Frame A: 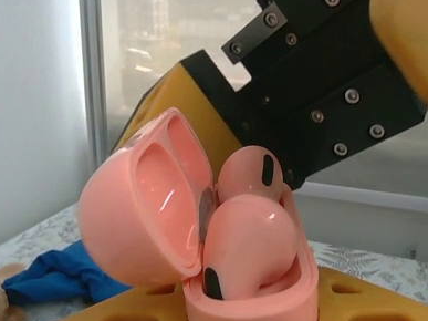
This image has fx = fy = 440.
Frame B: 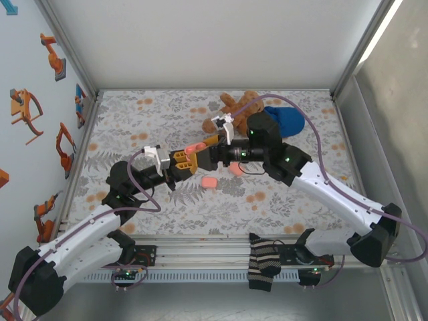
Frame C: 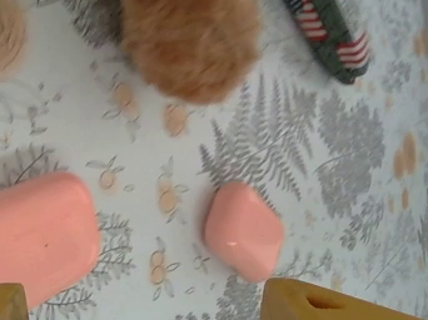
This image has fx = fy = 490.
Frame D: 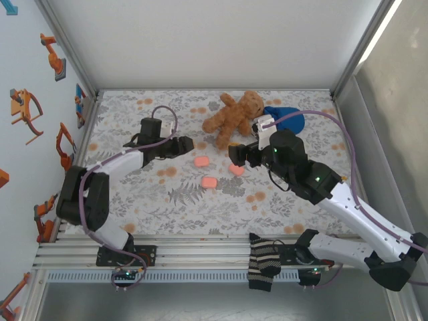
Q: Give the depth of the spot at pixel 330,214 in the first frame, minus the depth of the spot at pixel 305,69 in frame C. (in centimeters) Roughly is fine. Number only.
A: 46
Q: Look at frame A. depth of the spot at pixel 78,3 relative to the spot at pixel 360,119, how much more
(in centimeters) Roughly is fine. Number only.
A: 70
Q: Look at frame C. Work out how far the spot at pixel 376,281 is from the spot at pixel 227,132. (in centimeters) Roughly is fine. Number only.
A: 26
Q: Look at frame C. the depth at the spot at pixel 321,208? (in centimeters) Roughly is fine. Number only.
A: 40
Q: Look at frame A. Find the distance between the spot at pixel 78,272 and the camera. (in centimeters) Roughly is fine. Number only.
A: 60
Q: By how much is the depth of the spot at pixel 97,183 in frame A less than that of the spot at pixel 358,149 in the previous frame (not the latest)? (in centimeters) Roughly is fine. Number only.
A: 40
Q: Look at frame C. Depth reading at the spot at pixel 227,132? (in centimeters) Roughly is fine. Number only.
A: 30
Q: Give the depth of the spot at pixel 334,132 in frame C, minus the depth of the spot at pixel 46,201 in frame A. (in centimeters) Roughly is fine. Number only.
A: -47
